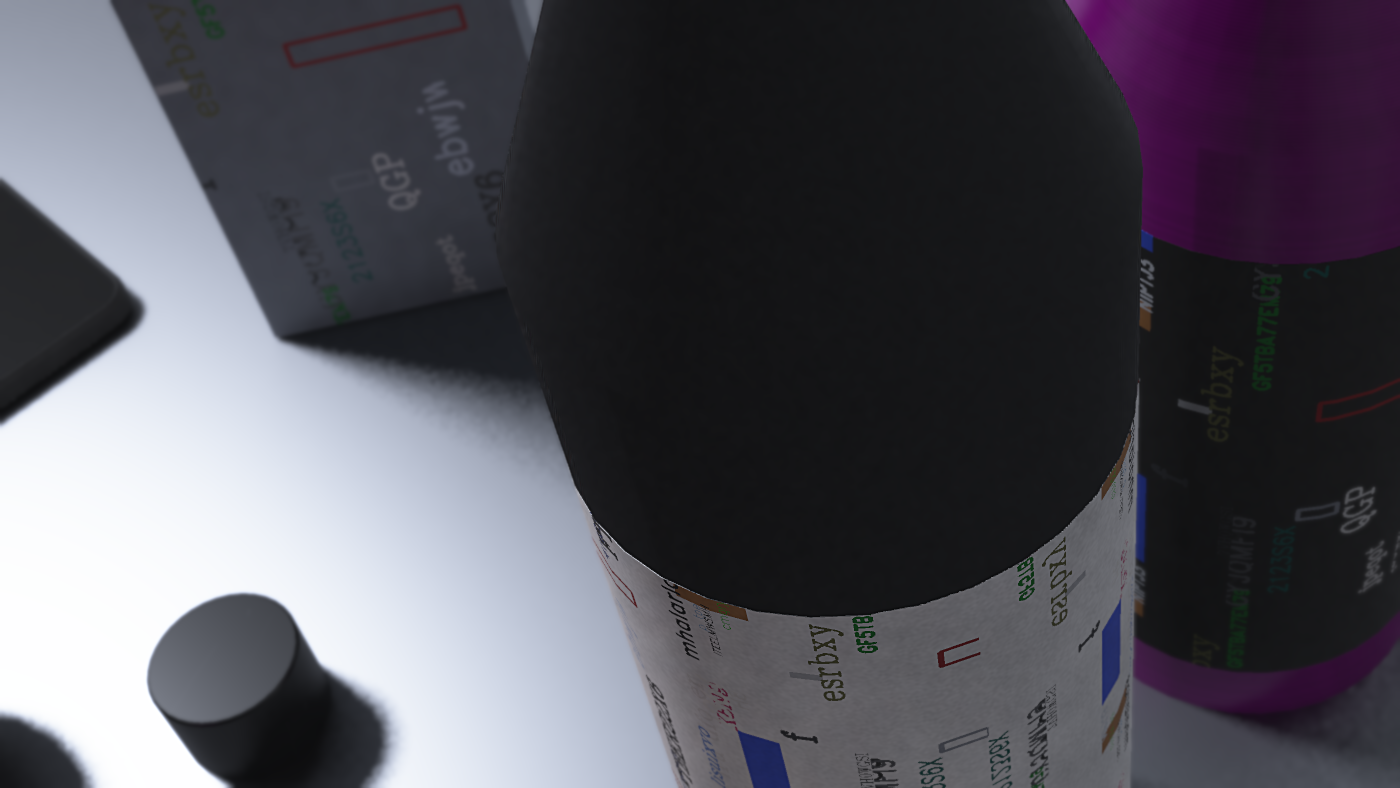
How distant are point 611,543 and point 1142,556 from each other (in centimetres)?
14.6

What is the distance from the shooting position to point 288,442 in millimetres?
460

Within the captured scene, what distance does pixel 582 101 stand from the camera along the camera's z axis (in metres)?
0.189

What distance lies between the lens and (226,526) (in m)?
0.445

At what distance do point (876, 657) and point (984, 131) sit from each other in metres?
0.071

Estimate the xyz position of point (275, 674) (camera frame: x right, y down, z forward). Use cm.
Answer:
(-8.8, 5.8, 38.5)

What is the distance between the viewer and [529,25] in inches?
18.08

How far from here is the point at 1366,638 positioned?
14.08 inches

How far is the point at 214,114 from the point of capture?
0.430 meters

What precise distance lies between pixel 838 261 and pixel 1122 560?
0.272 ft

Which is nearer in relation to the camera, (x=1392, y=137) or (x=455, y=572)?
(x=1392, y=137)

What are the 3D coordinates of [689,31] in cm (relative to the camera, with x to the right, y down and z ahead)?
(-0.1, -3.5, 17.7)

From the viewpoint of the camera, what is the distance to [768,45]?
176mm

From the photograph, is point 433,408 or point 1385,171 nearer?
point 1385,171

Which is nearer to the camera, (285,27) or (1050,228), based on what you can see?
(1050,228)

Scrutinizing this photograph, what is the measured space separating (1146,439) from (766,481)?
0.137 metres

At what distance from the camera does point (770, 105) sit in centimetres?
17.8

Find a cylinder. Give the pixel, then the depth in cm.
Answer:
(239,685), 38.5 cm
